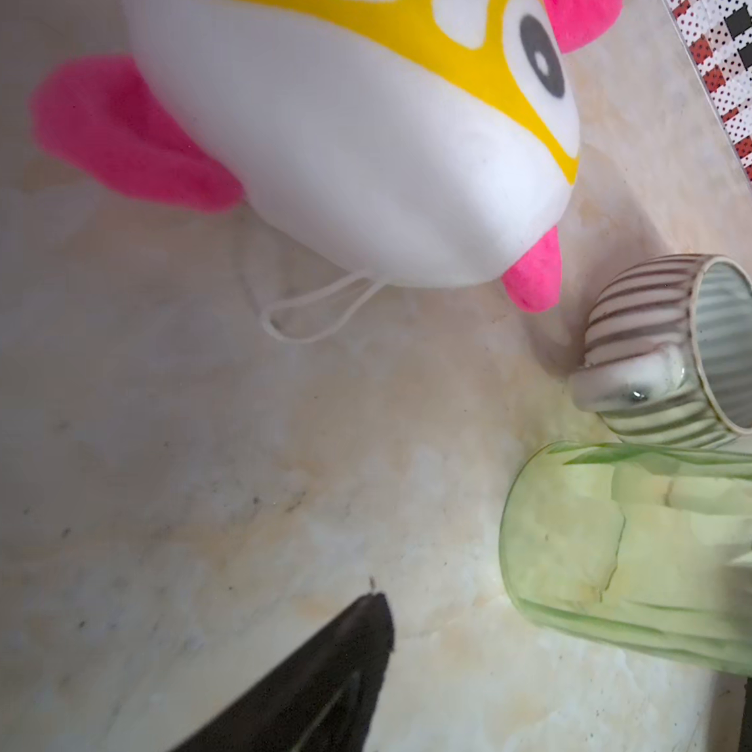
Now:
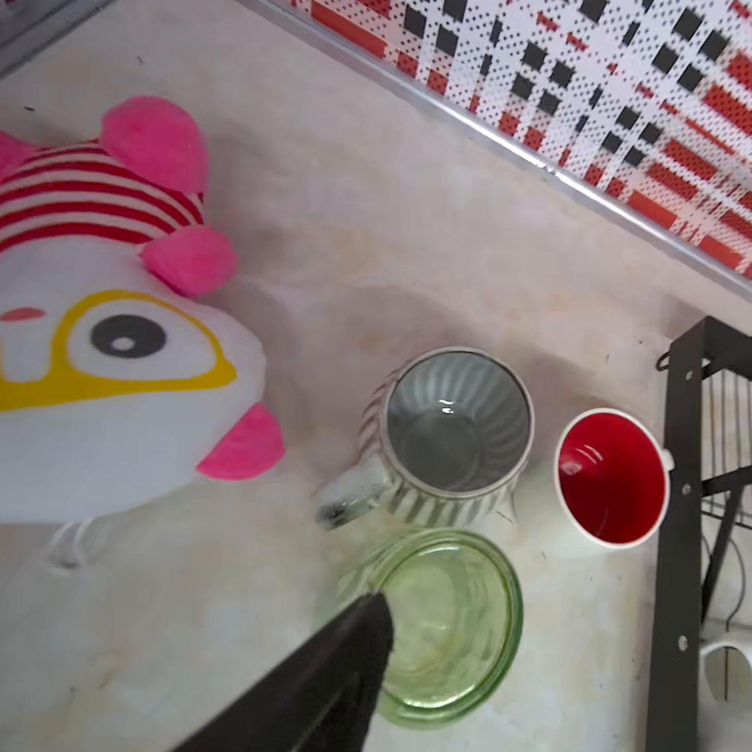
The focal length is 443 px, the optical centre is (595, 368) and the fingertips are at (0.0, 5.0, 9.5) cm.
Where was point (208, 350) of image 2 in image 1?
[577, 131]
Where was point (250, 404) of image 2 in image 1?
[555, 221]
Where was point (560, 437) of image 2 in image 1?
out of view
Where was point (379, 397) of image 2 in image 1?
[675, 282]
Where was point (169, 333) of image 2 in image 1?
[565, 84]
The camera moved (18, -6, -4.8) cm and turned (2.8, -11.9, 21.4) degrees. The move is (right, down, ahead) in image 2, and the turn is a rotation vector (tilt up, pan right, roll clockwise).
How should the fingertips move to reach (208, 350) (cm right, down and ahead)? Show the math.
Same point in image 1: (577, 131)
Lens distortion: small
With the camera's turn undone = (577, 131) rotated by (-2.8, 11.9, -21.4) degrees = (587, 165)
Disparity in x = 587 - 208 = 379 px
Pixels from centre = 587 - 595 = -8 px
Depth = (focal length * move right - pixels from centre * move ahead) / disparity = (443 * 18 - (-8) * (-4.8)) / 379 = (7974 - 38.4) / 379 = 7935.6 / 379 = 20.9 cm
Right of the camera ≈ -18.4 cm
Down from the camera ≈ -0.8 cm
From the fingertips = (right, down, depth) - fingertips = (-18.4, -0.8, 20.9) - (0.0, 5.0, 9.5) = (-18.4, -5.8, 11.4) cm
Between the fingers? no
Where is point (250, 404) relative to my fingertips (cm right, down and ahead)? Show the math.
Same point in image 1: (555, 221)
Lens distortion: small
With the camera's turn undone = (555, 221) rotated by (-2.8, 11.9, -21.4) degrees = (599, 253)
Disparity in x = 599 - 250 = 349 px
Pixels from centre = 599 - 595 = 4 px
Depth = (focal length * move right - pixels from centre * move ahead) / disparity = (443 * 18 - 4 * (-4.8)) / 349 = (7974 - (-19.2)) / 349 = 7993.2 / 349 = 22.9 cm
Right of the camera ≈ -18.0 cm
Down from the camera ≈ 1.8 cm
From the fingertips = (right, down, depth) - fingertips = (-18.0, 1.8, 22.9) - (0.0, 5.0, 9.5) = (-18.0, -3.2, 13.4) cm
Between the fingers? no
